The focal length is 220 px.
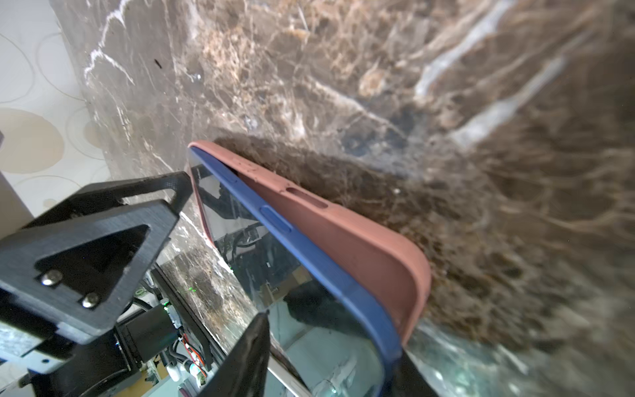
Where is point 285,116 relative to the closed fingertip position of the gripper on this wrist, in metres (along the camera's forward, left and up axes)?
(0.001, 0.013, 0.083)

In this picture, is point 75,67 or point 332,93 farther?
point 75,67

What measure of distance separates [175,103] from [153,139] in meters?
0.077

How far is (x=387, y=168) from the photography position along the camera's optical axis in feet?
0.240

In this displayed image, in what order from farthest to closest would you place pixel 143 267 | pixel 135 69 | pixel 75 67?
pixel 75 67, pixel 135 69, pixel 143 267

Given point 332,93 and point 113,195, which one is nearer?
point 332,93

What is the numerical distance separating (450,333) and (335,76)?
91 millimetres

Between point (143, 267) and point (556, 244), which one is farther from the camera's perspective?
point (143, 267)

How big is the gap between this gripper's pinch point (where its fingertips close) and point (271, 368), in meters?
0.105

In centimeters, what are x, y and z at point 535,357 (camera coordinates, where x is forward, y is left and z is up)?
(6.2, -6.1, -4.2)

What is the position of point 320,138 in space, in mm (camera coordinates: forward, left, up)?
(87, -1, 21)

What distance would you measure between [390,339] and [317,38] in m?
0.090

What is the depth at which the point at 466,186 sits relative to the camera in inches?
2.37

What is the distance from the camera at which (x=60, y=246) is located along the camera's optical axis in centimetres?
11.3

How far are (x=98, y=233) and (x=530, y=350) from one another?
0.188 meters

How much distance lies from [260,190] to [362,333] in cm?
6.4

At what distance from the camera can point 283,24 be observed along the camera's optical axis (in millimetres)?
82

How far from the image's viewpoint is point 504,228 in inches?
2.28

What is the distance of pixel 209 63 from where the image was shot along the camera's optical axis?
11.9 centimetres

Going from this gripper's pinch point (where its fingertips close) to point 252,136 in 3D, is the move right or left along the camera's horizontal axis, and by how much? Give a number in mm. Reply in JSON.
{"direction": "left", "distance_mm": 33}

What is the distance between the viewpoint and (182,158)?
0.180 meters

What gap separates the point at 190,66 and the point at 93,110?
0.372 m

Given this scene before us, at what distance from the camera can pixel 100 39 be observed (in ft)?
0.743

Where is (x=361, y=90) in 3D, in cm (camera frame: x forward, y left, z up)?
(7.1, -1.4, 3.2)

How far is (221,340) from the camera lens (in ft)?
0.914

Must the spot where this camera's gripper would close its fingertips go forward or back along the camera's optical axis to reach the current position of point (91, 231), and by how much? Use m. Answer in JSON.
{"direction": "forward", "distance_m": 0.024}

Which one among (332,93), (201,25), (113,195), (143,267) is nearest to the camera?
(332,93)
